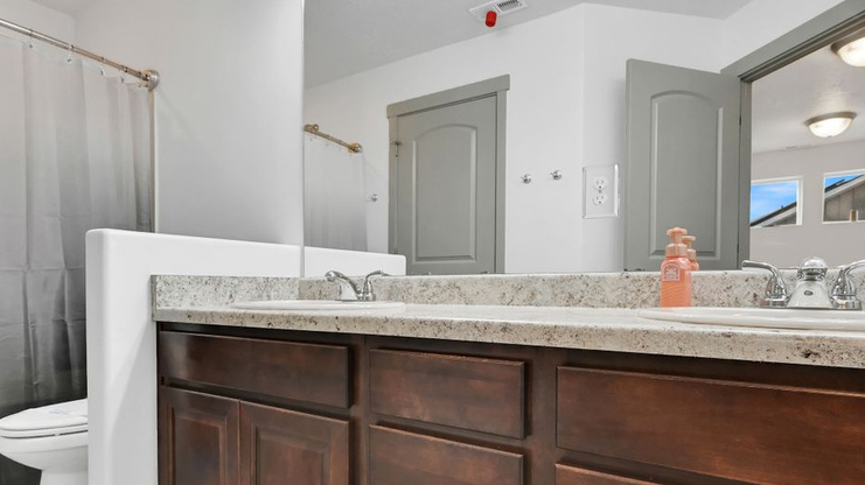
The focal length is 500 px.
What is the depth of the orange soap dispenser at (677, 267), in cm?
115.1
